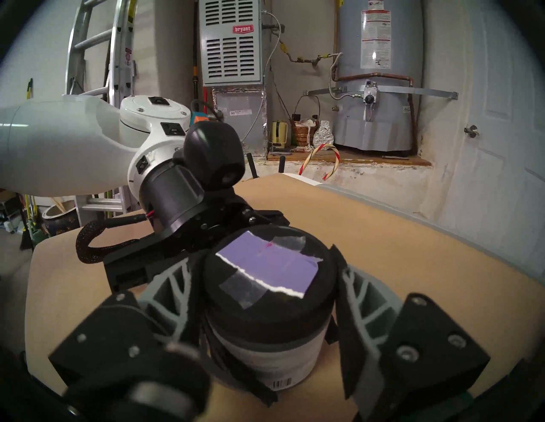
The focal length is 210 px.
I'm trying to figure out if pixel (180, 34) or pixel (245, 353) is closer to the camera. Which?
pixel (245, 353)

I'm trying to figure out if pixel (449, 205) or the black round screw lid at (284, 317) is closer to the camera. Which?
the black round screw lid at (284, 317)

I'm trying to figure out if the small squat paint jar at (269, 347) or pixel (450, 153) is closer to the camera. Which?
the small squat paint jar at (269, 347)

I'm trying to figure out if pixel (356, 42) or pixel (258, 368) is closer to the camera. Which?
pixel (258, 368)

